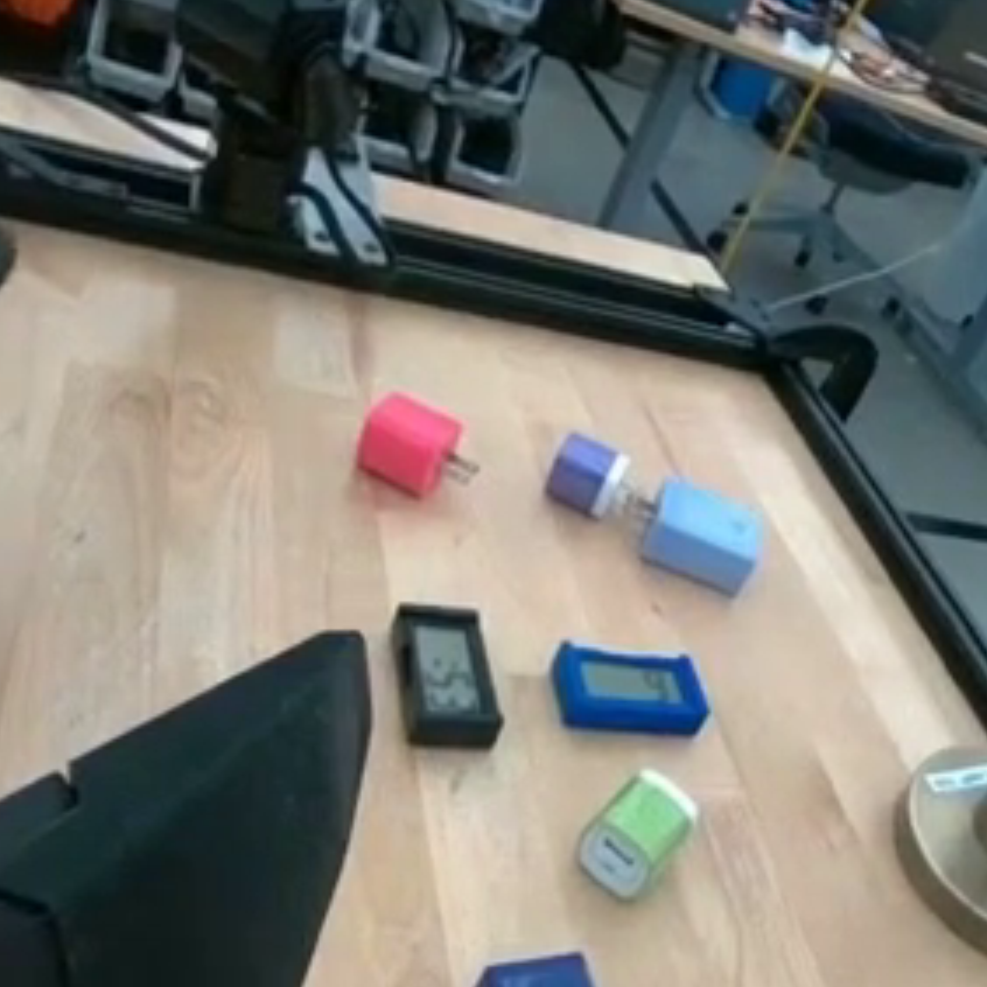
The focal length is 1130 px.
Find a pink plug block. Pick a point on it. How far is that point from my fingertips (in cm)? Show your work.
Where the fingertips would meet: pixel (726, 669), depth ≈ 10.9 cm
Pink plug block: pixel (411, 439), depth ≈ 53.3 cm
Ahead = object depth - fingertip depth = 53.3 - 10.9 = 42.4 cm
Right of the fingertips ≈ -10.7 cm
Down from the fingertips ≈ -3.6 cm
Distance = √(ahead² + right² + down²) = √(42.4² + (-10.7)² + (-3.6)²) = 43.9 cm
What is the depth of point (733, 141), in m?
3.88
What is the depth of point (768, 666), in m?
0.54
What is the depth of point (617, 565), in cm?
56.2
